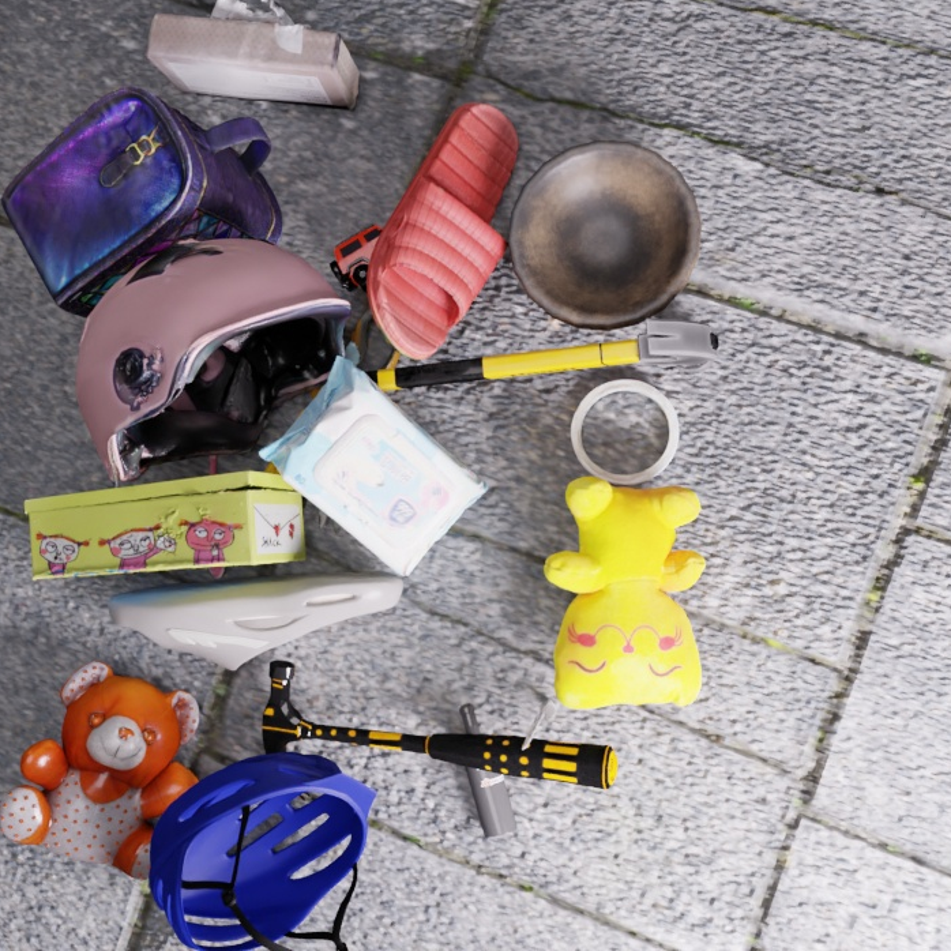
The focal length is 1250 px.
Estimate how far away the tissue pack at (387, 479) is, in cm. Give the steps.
Edges: (304, 408), (445, 534)
Physical size across the line of sight ≈ 16.2 cm
Apparent size = √((445 - 304)² + (534 - 408)²) = 189 px
Distance = focal length × physical size / apparent size = 1250 × 16.2 / 189 = 107.1 cm
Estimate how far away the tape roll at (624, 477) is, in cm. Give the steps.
Edges: (570, 432), (680, 432)
Physical size across the line of sight ≈ 9.7 cm
Apparent size = 680 - 570 = 110 px
Distance = focal length × physical size / apparent size = 1250 × 9.7 / 110 = 110.2 cm
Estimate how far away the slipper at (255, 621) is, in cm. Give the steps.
Edges: (112, 621), (401, 597)
Physical size across the line of sight ≈ 25.7 cm
Apparent size = √((401 - 112)² + (621 - 597)²) = 290 px
Distance = focal length × physical size / apparent size = 1250 × 25.7 / 290 = 110.8 cm
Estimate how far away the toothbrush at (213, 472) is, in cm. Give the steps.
Edges: (215, 455), (217, 579)
Physical size across the line of sight ≈ 11.5 cm
Apparent size = √((217 - 215)² + (579 - 455)²) = 124 px
Distance = focal length × physical size / apparent size = 1250 × 11.5 / 124 = 115.9 cm
